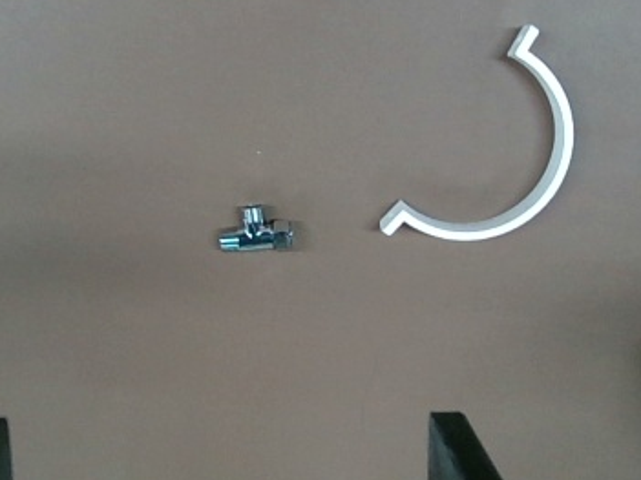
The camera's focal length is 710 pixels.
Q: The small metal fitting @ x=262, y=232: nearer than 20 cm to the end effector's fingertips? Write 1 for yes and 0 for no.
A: 0
